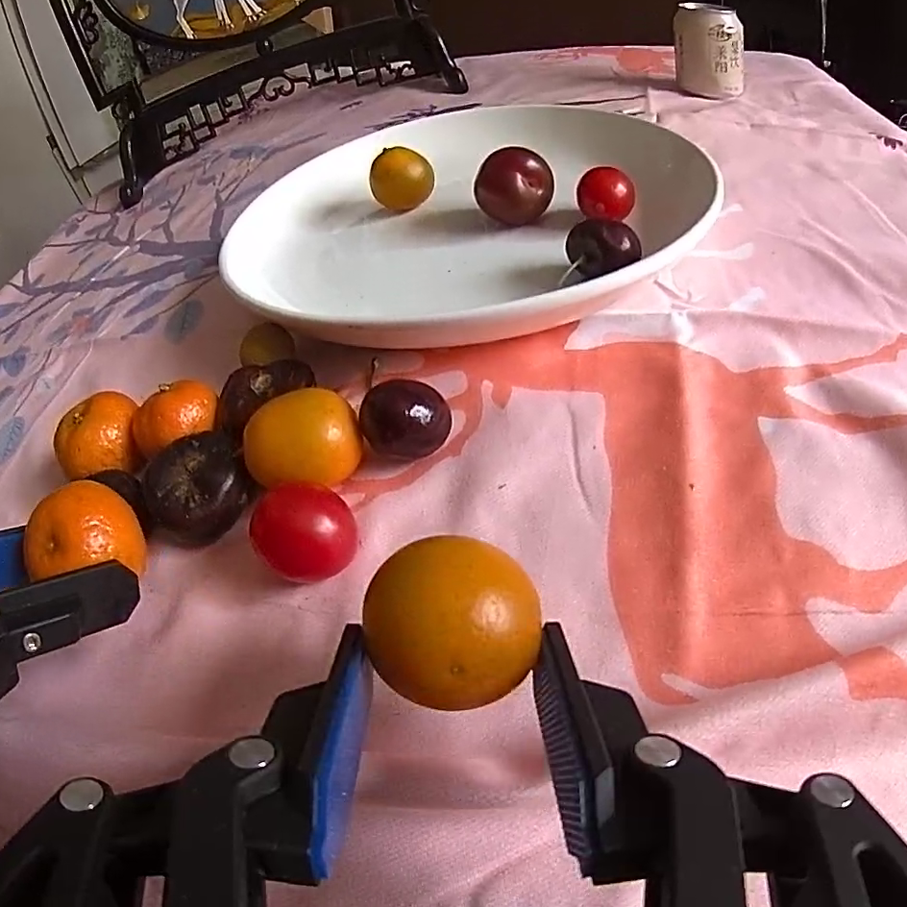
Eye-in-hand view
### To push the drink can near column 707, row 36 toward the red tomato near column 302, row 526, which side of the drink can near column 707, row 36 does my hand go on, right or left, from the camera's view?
right

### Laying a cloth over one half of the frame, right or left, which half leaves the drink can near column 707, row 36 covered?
right

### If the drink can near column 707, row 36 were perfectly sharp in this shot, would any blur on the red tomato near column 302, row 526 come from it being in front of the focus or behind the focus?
in front of the focus

